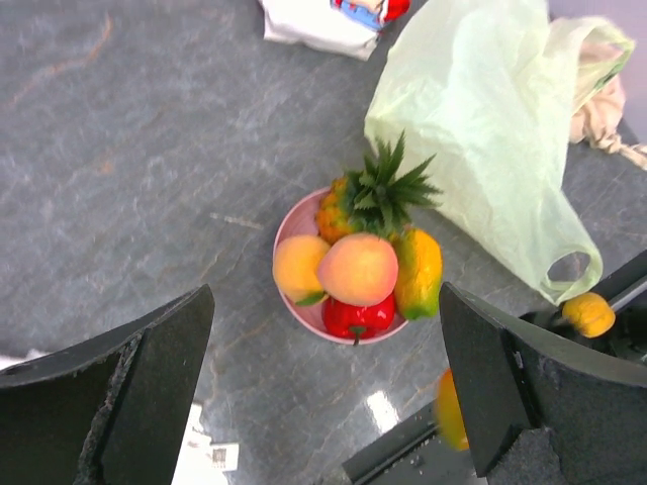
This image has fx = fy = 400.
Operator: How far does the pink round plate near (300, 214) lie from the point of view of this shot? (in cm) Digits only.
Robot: 50.1
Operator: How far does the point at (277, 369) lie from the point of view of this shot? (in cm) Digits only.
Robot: 46.1
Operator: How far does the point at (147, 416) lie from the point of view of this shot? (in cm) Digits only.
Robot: 9.6
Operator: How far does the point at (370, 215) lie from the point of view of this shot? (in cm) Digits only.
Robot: 39.9
